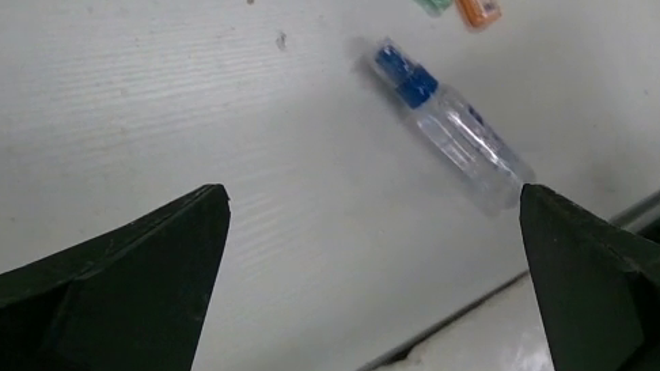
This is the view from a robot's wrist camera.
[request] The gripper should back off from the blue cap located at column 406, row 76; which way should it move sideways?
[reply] left
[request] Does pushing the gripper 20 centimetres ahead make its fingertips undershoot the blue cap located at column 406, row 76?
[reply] nope
